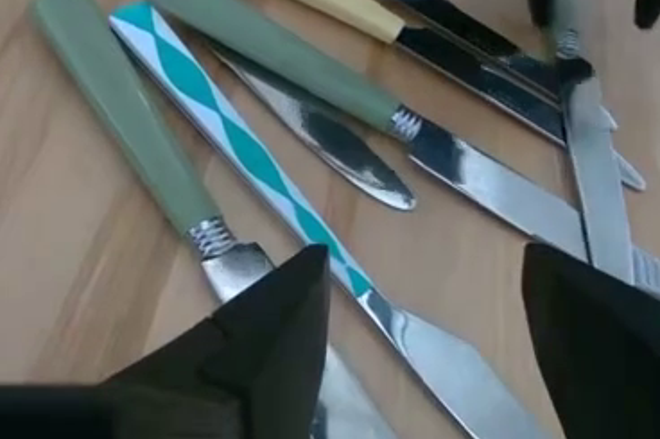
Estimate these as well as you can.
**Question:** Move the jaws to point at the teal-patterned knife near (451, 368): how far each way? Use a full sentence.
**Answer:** For a straight-on approach to the teal-patterned knife near (451, 368), shift the end effector 11 millimetres right and 55 millimetres down.

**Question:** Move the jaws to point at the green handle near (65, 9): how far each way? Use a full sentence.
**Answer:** For a straight-on approach to the green handle near (65, 9), shift the end effector 107 millimetres left and 38 millimetres up.

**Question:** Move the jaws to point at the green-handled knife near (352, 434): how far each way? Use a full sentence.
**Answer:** For a straight-on approach to the green-handled knife near (352, 434), shift the end effector 16 millimetres left and 61 millimetres down.

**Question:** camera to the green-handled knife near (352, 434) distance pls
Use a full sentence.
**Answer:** By my estimate, the green-handled knife near (352, 434) is 148 millimetres from the camera.

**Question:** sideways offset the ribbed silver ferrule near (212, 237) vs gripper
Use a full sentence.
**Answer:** The side offset from the fingertips to the ribbed silver ferrule near (212, 237) works out to 55 millimetres left.

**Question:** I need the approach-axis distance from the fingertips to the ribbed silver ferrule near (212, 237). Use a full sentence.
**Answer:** The approach-axis offset between the TCP and the ribbed silver ferrule near (212, 237) is 47 millimetres.

